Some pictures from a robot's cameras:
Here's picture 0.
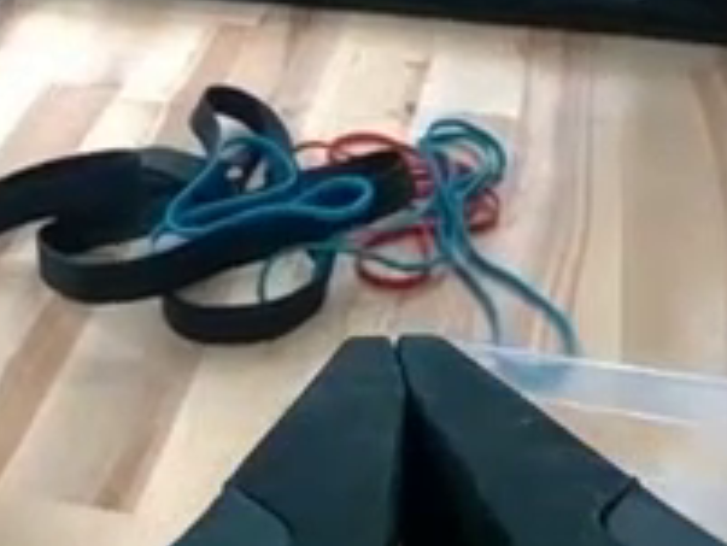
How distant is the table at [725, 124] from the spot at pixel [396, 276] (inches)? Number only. 7.2
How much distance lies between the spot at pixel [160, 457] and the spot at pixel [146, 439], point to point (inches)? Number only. 0.3
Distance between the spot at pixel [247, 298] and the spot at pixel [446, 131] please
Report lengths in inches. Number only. 5.2
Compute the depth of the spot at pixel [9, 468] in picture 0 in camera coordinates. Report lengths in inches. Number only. 13.7
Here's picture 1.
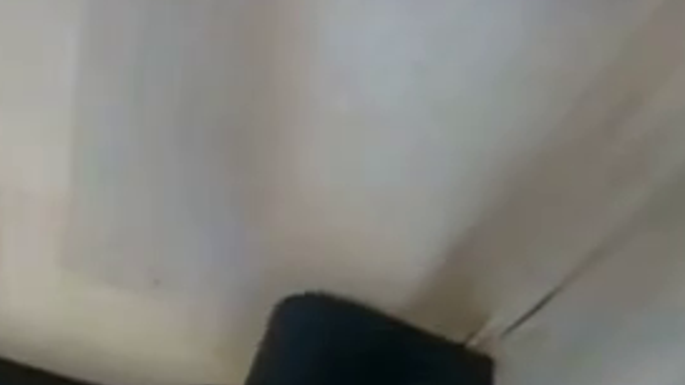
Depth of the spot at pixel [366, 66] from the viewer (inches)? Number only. 3.2
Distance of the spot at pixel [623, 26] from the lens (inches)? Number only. 2.9
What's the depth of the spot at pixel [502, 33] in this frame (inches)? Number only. 3.0
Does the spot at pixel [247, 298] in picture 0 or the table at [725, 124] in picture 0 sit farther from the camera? table at [725, 124] in picture 0
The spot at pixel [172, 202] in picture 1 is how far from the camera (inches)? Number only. 4.0
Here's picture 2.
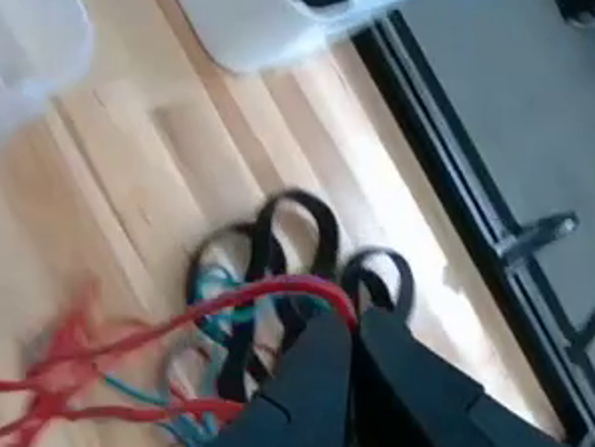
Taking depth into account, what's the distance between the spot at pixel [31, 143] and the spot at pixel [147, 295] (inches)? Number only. 3.6
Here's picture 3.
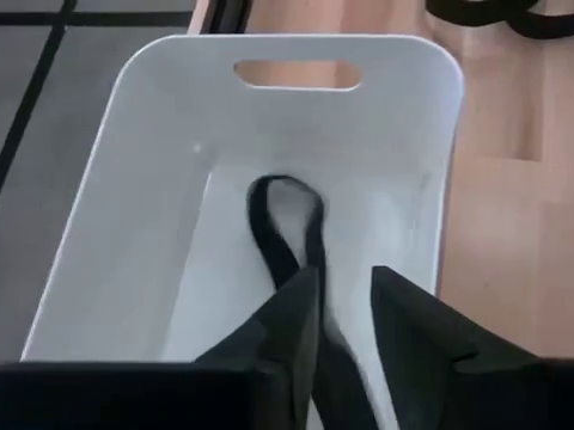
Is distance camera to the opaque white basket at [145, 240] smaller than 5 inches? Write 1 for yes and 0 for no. 0
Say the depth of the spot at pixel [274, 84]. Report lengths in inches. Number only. 9.6
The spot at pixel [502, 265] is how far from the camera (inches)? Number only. 7.1
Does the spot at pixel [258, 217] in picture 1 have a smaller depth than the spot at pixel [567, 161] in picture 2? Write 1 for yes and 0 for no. 1
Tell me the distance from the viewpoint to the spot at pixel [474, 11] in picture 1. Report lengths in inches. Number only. 3.0
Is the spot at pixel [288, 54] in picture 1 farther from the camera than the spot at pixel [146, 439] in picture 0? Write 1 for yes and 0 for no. 0
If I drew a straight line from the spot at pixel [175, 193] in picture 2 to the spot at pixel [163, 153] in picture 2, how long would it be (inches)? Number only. 0.9
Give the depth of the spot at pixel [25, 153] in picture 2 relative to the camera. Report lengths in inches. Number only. 12.2
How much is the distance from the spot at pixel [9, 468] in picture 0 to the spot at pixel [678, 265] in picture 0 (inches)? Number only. 9.6
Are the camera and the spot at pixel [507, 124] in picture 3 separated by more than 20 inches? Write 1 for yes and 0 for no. 0
